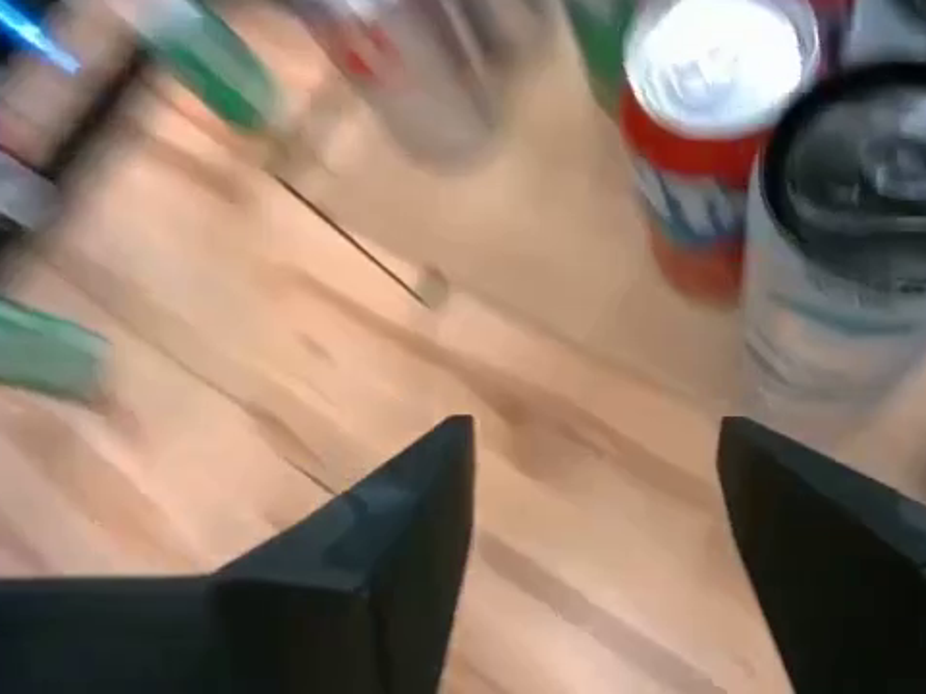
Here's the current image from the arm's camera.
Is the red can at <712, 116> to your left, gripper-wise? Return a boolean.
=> False
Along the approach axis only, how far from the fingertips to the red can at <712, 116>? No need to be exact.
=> The red can at <712, 116>: 0.07m.
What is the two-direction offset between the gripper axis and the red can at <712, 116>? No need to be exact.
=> It's 0.03m right and 0.05m up in the gripper's frame.
